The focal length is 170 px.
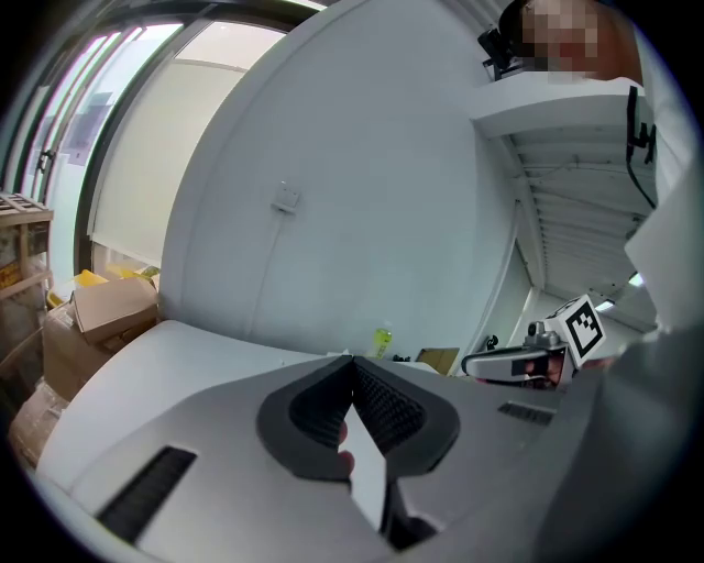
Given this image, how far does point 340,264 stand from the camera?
0.652m

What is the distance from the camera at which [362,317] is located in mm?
761

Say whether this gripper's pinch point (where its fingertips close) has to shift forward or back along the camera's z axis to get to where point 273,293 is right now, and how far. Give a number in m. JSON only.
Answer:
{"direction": "forward", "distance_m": 0.461}

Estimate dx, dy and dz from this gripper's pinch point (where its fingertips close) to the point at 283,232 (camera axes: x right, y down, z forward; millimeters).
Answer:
(-246, -219, 425)

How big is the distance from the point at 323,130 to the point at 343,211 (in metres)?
0.325

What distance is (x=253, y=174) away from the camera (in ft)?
1.444

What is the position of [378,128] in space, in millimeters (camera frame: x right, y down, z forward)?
(115, -655, 558)

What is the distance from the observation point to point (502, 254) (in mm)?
1376

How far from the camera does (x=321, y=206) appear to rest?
0.565m

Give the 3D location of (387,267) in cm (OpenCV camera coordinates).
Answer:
(16.4, -5.9, 75.3)

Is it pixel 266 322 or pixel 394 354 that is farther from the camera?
pixel 394 354

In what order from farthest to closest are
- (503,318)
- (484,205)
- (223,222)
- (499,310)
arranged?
(503,318)
(499,310)
(484,205)
(223,222)

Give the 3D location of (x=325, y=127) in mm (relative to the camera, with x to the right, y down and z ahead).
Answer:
(-101, -571, 480)

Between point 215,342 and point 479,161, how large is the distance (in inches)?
71.10

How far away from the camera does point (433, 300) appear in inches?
38.31

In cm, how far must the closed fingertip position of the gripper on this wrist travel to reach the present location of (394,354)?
94.9

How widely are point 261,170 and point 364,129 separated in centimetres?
44.5

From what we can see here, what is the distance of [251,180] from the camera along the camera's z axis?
444mm

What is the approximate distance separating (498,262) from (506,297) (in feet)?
5.269

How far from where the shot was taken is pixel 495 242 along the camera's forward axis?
4.053 ft

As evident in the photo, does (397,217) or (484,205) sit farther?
(484,205)

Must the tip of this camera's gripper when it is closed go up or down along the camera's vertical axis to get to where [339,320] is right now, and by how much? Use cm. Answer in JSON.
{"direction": "down", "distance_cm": 12.3}

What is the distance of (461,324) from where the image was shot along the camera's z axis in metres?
1.264

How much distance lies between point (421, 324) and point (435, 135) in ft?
3.678

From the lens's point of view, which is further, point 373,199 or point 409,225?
point 409,225

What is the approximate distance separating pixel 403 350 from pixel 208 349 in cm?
97.5

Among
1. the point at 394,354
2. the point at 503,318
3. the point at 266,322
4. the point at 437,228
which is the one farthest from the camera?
the point at 503,318
